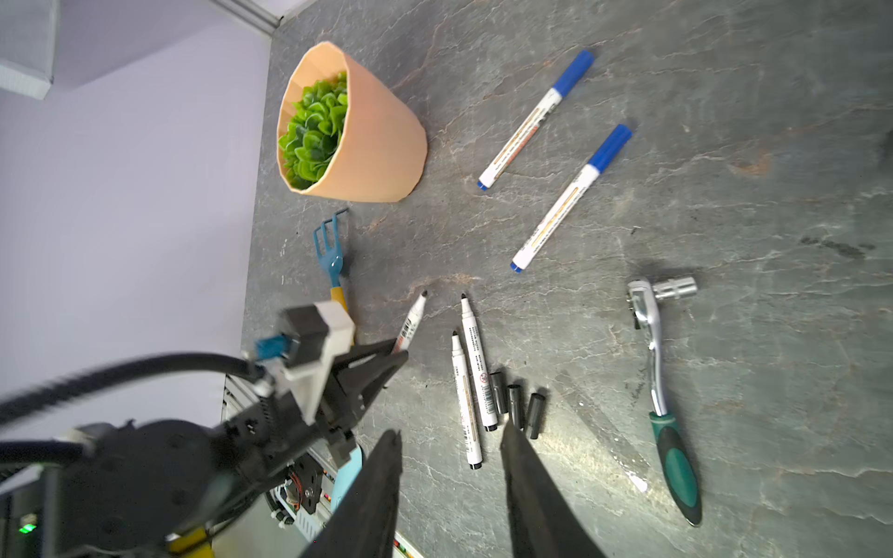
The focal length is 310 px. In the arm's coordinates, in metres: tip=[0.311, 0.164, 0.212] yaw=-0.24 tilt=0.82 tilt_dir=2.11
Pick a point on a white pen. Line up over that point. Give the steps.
White pen: at (469, 324)
Going straight down, the gripper lands at: (597, 351)
Gap right in the picture ≈ -0.118 m
Gap up in the picture ≈ 0.015 m
Picture right, in the arm's axes = (cos(yaw), sin(yaw)) = (cos(-0.24), sin(-0.24)) = (0.971, -0.238)
Picture up, in the arm's axes = (-sin(yaw), cos(yaw)) = (0.238, 0.971)
Move = gap right × picture right + gap up × picture up = -0.118 × (0.971, -0.238) + 0.015 × (0.238, 0.971) = (-0.111, 0.043) m
Target = tip + move = (0.311, 0.164) + (-0.111, 0.043) = (0.200, 0.207) m
Distance to move = √((-0.111)² + 0.043²) = 0.119 m
Lined up before moving (within 0.02 m)? 0.119 ≥ 0.02, so no
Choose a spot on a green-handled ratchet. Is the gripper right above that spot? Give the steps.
Green-handled ratchet: at (646, 293)
Going straight down, the gripper lands at: (597, 351)
Gap right in the picture ≈ 0.038 m
Gap up in the picture ≈ 0.042 m
Picture right, in the arm's axes = (cos(yaw), sin(yaw)) = (cos(-0.24), sin(-0.24)) = (0.971, -0.238)
Picture up, in the arm's axes = (-sin(yaw), cos(yaw)) = (0.238, 0.971)
Move = gap right × picture right + gap up × picture up = 0.038 × (0.971, -0.238) + 0.042 × (0.238, 0.971) = (0.047, 0.032) m
Target = tip + move = (0.311, 0.164) + (0.047, 0.032) = (0.358, 0.196) m
Distance to move = √(0.047² + 0.032²) = 0.057 m
Lined up (within 0.02 m)? 0.057 ≥ 0.02, so no
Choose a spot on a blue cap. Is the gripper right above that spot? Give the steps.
Blue cap: at (584, 59)
Going straight down, the gripper lands at: (597, 351)
Gap right in the picture ≈ 0.003 m
Gap up in the picture ≈ 0.225 m
Picture right, in the arm's axes = (cos(yaw), sin(yaw)) = (cos(-0.24), sin(-0.24)) = (0.971, -0.238)
Picture up, in the arm's axes = (-sin(yaw), cos(yaw)) = (0.238, 0.971)
Move = gap right × picture right + gap up × picture up = 0.003 × (0.971, -0.238) + 0.225 × (0.238, 0.971) = (0.056, 0.218) m
Target = tip + move = (0.311, 0.164) + (0.056, 0.218) = (0.367, 0.382) m
Distance to move = √(0.056² + 0.218²) = 0.225 m
Lined up (within 0.02 m)? 0.225 ≥ 0.02, so no
